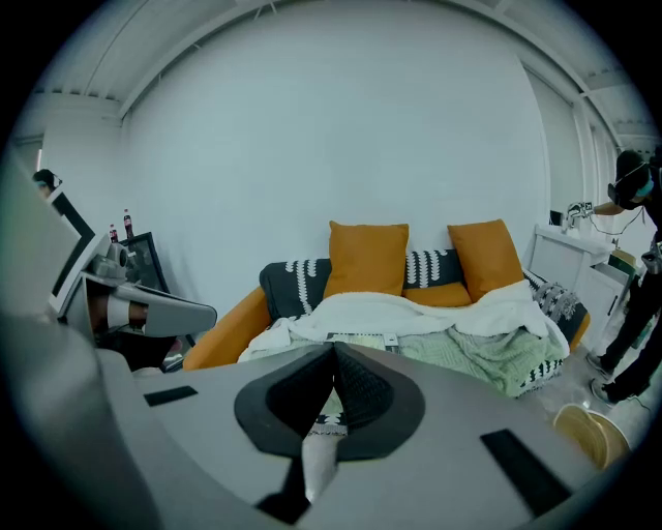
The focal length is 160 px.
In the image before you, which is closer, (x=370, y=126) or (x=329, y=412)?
(x=329, y=412)

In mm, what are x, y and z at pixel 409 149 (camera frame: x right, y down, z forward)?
(377, -601, 642)

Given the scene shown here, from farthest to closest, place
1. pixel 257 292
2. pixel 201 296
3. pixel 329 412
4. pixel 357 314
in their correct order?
pixel 201 296
pixel 257 292
pixel 357 314
pixel 329 412

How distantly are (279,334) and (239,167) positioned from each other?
944 millimetres

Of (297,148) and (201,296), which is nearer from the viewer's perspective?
(297,148)

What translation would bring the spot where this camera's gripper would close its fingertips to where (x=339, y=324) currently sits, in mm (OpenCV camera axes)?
(25, 174, 490)

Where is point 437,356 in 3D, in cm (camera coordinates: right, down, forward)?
(36.1, 31.7, 45.3)

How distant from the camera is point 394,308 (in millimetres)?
591

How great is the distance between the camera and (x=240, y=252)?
0.909 metres

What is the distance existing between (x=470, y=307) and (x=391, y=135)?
0.903 metres

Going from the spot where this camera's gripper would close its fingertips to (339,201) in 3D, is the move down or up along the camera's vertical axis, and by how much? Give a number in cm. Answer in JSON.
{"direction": "up", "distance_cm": 39.1}

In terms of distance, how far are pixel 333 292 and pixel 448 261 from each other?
64.4 cm

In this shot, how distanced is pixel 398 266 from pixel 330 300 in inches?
12.94

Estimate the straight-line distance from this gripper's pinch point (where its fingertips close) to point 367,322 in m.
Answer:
0.522

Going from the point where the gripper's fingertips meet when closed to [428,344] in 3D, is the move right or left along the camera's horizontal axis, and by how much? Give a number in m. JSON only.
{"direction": "right", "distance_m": 0.364}

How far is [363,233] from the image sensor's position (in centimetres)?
66.4

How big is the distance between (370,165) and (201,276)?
142.2cm

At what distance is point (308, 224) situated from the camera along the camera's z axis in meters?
0.814

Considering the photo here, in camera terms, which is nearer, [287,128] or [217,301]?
[287,128]

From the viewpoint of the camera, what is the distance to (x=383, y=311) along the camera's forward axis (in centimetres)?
58.8

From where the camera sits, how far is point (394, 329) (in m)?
0.559

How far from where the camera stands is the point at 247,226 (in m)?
0.850

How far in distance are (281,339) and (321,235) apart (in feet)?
1.786

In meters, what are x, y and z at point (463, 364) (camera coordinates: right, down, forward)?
(0.434, 0.330, 0.386)

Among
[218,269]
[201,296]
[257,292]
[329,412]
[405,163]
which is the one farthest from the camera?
[201,296]

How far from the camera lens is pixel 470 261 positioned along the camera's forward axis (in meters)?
0.638

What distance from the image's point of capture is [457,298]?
2.070 ft
